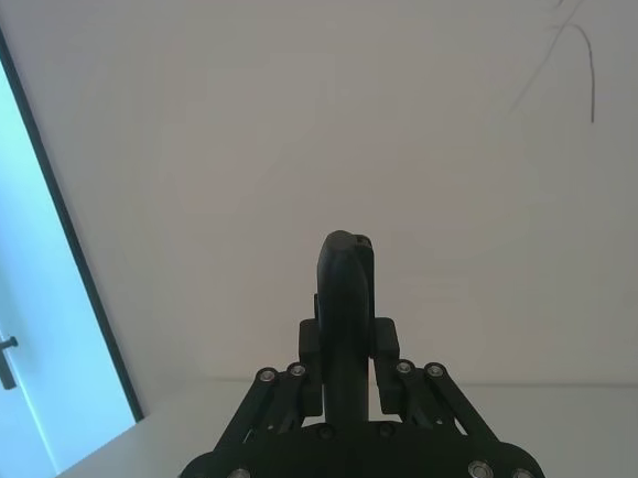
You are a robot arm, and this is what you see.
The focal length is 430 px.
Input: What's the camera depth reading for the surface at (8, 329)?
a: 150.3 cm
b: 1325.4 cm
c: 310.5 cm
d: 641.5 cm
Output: a
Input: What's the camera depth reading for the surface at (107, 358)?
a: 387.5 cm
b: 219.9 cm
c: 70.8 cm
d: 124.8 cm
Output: d
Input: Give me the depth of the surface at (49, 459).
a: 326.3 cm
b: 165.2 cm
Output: b
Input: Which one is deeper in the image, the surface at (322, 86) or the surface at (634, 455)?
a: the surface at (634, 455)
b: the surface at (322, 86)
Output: b
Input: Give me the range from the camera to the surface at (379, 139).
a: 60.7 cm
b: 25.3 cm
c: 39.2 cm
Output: a
